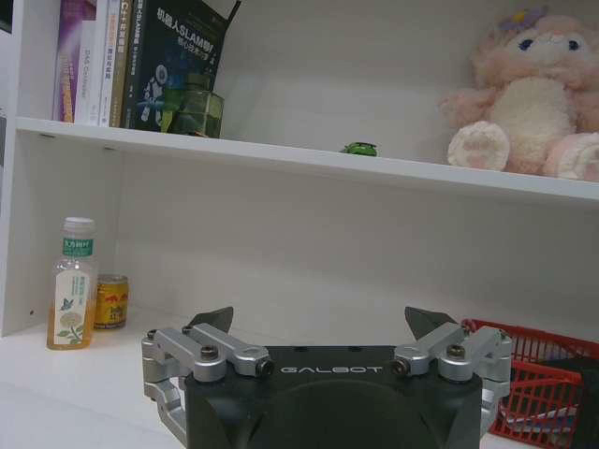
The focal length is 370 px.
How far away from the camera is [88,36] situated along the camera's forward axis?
0.578m

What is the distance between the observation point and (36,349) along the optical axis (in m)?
0.560

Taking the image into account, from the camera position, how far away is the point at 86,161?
68.5 centimetres

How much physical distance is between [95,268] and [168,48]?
379 millimetres

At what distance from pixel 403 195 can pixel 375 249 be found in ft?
0.357

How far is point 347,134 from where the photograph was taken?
0.676 m

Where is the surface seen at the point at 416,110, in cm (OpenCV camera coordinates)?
(20.7, -20.9, 64.8)

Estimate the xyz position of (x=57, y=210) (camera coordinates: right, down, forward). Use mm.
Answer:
(-426, -31, 641)

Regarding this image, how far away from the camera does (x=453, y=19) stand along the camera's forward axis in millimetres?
625

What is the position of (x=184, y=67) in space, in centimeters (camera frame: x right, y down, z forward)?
(-20.3, -28.4, 64.4)

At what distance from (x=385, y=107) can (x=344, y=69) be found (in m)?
0.102

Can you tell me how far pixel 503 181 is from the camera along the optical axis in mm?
407

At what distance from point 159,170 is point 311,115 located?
33.4 centimetres

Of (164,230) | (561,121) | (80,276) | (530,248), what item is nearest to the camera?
(561,121)

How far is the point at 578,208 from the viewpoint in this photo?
52.3cm

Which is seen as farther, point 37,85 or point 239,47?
point 239,47

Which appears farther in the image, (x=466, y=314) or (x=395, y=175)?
(x=466, y=314)

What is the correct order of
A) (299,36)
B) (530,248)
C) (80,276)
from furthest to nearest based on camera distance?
(299,36)
(530,248)
(80,276)

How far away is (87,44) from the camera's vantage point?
57.9 cm

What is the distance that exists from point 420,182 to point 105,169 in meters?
0.607

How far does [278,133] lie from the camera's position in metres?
0.705

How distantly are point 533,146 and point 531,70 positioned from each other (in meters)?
0.117
